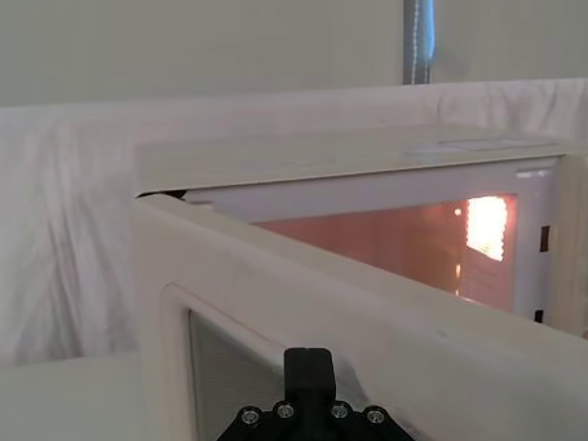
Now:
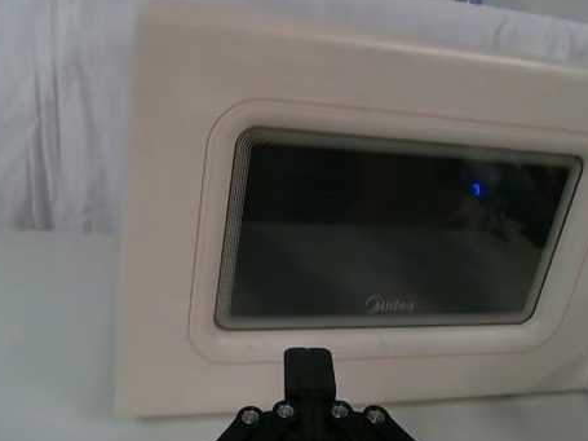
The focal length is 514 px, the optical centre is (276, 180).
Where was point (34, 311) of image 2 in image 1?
[82, 438]
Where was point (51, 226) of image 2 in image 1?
[79, 352]
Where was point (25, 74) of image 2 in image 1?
[39, 222]
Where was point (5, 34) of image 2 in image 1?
[18, 192]
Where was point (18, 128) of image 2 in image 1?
[39, 270]
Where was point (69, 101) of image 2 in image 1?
[80, 238]
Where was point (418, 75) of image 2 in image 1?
[357, 201]
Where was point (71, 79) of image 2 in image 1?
[80, 219]
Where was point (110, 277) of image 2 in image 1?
[142, 392]
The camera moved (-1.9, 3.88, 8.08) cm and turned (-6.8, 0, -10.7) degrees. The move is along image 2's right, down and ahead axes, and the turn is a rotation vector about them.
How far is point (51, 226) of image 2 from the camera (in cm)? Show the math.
In image 1: (79, 352)
Lens distortion: small
Without the rotation = (79, 352) rotated by (6.8, 0, 10.7) degrees = (62, 249)
Parallax in y = 249 − 226 = 23 px
Pixels from centre = 249 − 180 = 69 px
Depth = (focal length × move down − pixels from centre × move ahead) ÷ parallax = (514 × 3.88 − 69 × 8.08) ÷ 23 = (1994.32 − 557.52) ÷ 23 = 1436.8 ÷ 23 = 62.5 cm
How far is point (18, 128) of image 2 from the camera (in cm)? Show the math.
In image 1: (39, 270)
Lens distortion: small
Without the rotation = (39, 270) rotated by (6.8, 0, 10.7) degrees = (34, 164)
Parallax in y = 164 − 128 = 36 px
Pixels from centre = 164 − 180 = -16 px
Depth = (focal length × move down − pixels from centre × move ahead) ÷ parallax = (514 × 3.88 − (-16) × 8.08) ÷ 36 = (1994.32 − (-129.28)) ÷ 36 = 2123.6 ÷ 36 = 59.0 cm
